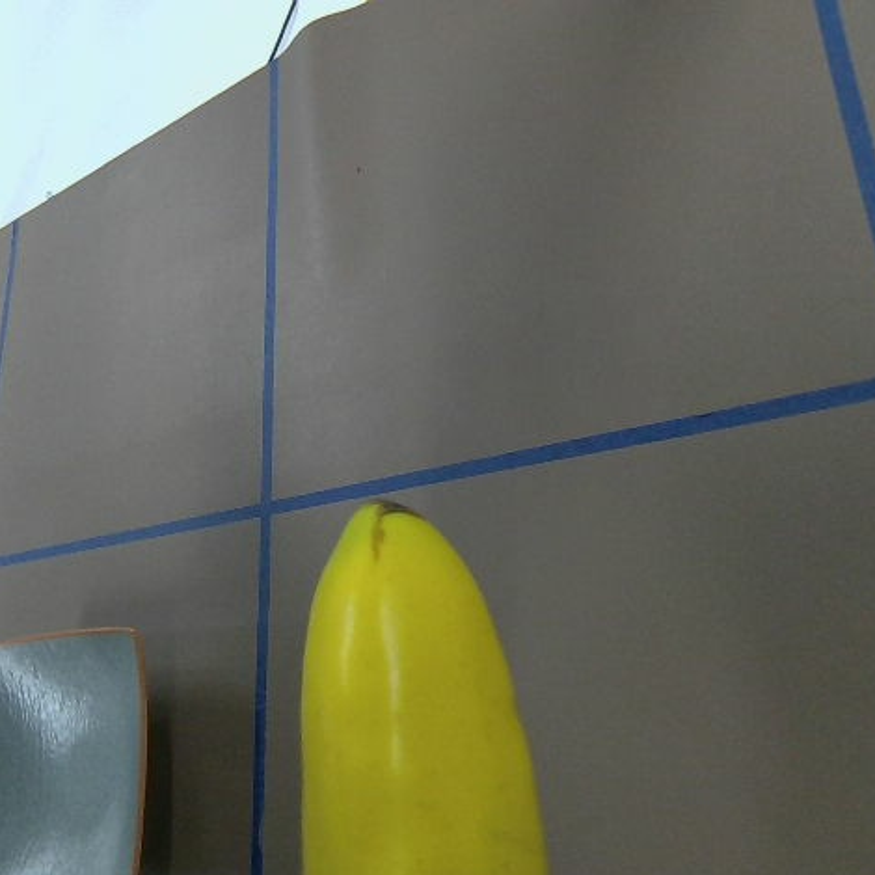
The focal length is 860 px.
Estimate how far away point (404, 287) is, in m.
0.592
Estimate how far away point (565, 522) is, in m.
0.478
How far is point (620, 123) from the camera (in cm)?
51.5
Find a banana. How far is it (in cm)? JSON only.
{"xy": [438, 829], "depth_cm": 14.5}
